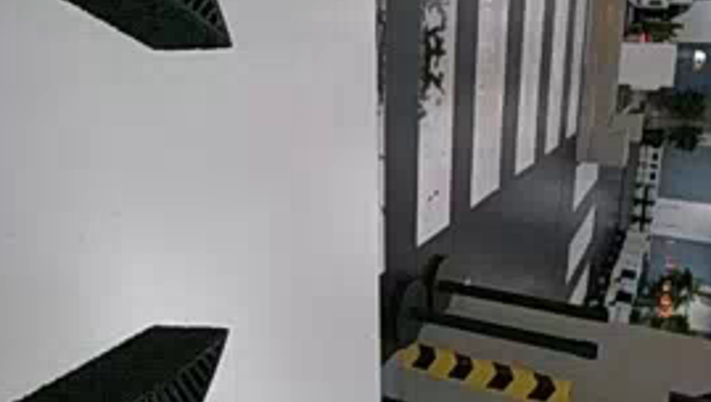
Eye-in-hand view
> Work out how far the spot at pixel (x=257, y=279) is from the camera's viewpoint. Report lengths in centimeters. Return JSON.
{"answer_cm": 57.4}
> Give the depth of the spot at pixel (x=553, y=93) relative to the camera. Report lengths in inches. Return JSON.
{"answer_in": 193.1}
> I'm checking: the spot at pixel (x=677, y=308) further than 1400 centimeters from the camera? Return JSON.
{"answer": false}
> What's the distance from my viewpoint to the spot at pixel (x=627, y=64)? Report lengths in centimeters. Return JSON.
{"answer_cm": 778.4}
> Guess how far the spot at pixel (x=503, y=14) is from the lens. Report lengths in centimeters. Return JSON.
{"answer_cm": 342.0}
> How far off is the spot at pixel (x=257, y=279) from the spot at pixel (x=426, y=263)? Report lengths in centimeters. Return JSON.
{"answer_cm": 239.3}
